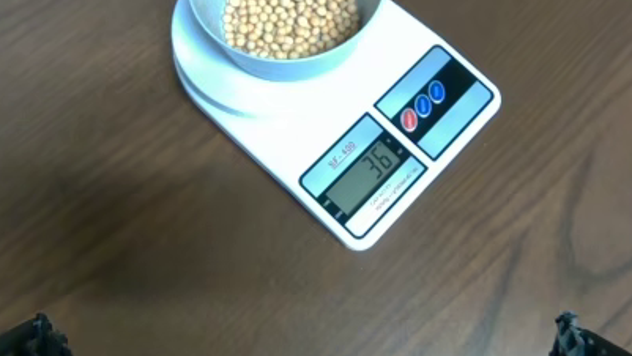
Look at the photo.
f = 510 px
<question>At what distance from the camera does the surface at column 304, row 92 appear?
A: 0.326 meters B: 0.224 meters C: 0.154 meters</question>
<answer>A: 0.326 meters</answer>
<question>I need to know which of the surface at column 309, row 347 and the surface at column 407, row 27 is farther from the camera.
A: the surface at column 309, row 347 B: the surface at column 407, row 27</question>
<answer>B: the surface at column 407, row 27</answer>
<question>I want to know how far the surface at column 456, row 79 is from the camera.
A: 0.183 meters B: 0.355 meters</question>
<answer>B: 0.355 meters</answer>
<question>How far does the surface at column 144, row 216 sit from the surface at column 456, row 79?
A: 0.344 meters B: 0.748 meters C: 0.507 meters D: 0.233 meters</question>
<answer>D: 0.233 meters</answer>
<question>Estimate how far the surface at column 304, row 92 lies from the surface at column 309, row 347 in the physical scene.
A: 0.104 meters B: 0.159 meters C: 0.373 meters D: 0.244 meters</question>
<answer>B: 0.159 meters</answer>
<question>In this image, is the surface at column 235, row 322 over 0.13 meters away from the camera?
A: Yes B: No</question>
<answer>A: Yes</answer>
<question>Please tell me the depth of the surface at column 369, row 191 as seen from the camera.
A: 0.101 meters B: 0.182 meters C: 0.599 meters D: 0.330 meters</question>
<answer>D: 0.330 meters</answer>
<question>What's the distance from my viewpoint to the surface at column 144, row 216?
A: 0.077 meters B: 0.344 meters C: 0.728 meters D: 0.163 meters</question>
<answer>B: 0.344 meters</answer>
